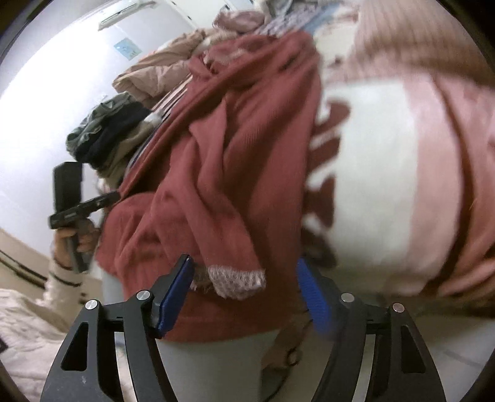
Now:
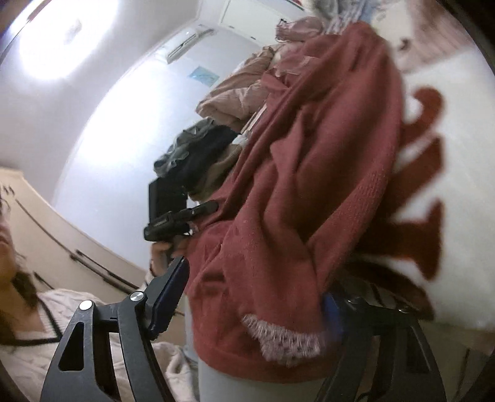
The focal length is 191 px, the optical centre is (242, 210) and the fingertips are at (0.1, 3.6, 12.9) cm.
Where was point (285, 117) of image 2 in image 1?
[205, 101]
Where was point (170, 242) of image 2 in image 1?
[76, 228]
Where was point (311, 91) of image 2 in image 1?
[236, 82]
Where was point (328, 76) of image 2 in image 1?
[256, 72]
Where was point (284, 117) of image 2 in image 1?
[204, 102]
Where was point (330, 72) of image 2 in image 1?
[259, 69]
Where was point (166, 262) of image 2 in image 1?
[72, 248]
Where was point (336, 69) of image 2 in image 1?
[265, 68]
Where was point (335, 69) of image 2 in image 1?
[264, 68]
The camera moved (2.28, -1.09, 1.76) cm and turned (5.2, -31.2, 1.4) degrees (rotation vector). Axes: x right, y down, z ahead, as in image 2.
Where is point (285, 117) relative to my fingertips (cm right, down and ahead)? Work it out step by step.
Match in image 1: (205, 101)
Lens distortion: too large to triangulate
Depth by eye: about 19.1 cm
Right of the camera: about 4.7 cm
Down from the camera: about -10.3 cm
From the fingertips = (right, down, depth) - fingertips = (4.7, -10.3, 19.1) - (0.1, 3.6, 12.9) = (4.6, -13.9, 6.2) cm
Is that point where the fingertips would close? no
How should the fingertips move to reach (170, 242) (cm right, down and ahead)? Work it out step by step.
Match in image 1: (76, 228)
Lens distortion: too large to triangulate
Depth by eye: about 32.2 cm
Right of the camera: about -13.0 cm
Down from the camera: about 5.9 cm
From the fingertips = (right, down, depth) - fingertips = (-13.0, 5.9, 32.2) - (0.1, 3.6, 12.9) = (-13.1, 2.3, 19.3) cm
Is that point where the fingertips would close? no
